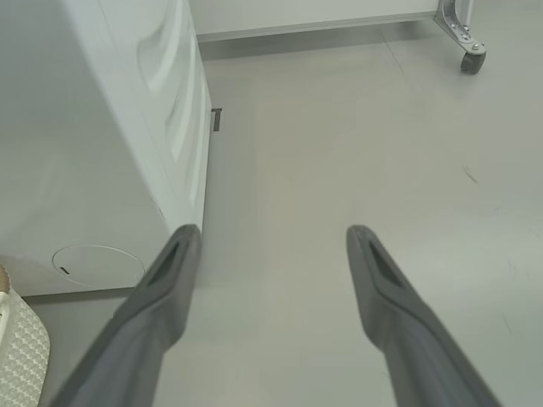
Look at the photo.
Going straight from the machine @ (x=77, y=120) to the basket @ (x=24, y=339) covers twenty-seven centimetres.
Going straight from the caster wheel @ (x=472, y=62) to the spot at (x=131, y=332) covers ninety-seven centimetres.
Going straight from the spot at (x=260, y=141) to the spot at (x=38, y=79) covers fifty-two centimetres.
